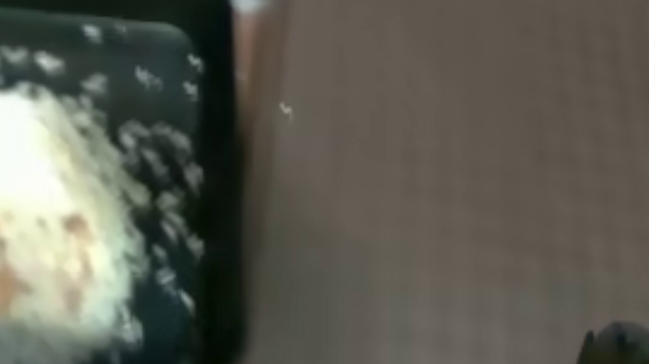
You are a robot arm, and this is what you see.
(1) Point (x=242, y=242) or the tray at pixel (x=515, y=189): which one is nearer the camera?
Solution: point (x=242, y=242)
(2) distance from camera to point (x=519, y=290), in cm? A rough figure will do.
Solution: about 38 centimetres
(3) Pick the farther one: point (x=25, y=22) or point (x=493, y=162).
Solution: point (x=493, y=162)
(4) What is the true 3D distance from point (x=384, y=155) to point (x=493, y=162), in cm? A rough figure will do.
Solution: about 6 centimetres
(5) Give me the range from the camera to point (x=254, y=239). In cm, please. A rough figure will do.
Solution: about 34 centimetres
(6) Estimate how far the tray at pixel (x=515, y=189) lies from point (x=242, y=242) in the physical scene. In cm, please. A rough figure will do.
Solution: about 15 centimetres
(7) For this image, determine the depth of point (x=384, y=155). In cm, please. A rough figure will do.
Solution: about 38 centimetres
